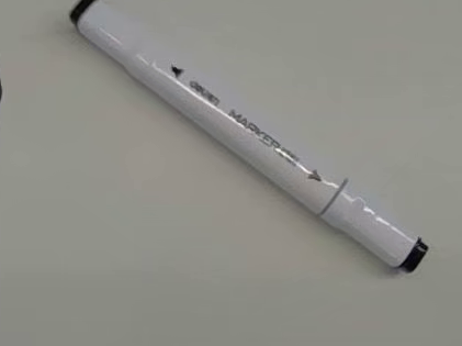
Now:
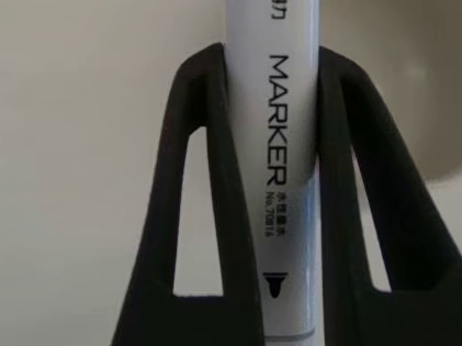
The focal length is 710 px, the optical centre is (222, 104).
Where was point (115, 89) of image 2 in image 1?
out of view
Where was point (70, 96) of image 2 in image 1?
out of view
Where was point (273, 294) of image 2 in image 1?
on the gripper
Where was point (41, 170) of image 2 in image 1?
out of view
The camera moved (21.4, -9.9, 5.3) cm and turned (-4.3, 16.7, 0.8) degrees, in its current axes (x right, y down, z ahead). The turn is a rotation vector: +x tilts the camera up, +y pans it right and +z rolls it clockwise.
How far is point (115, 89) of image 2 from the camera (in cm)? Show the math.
In image 1: out of view, so can't triangulate
Depth ~ 31.0 cm
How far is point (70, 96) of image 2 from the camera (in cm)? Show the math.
In image 1: out of view, so can't triangulate
Depth ~ 30.2 cm
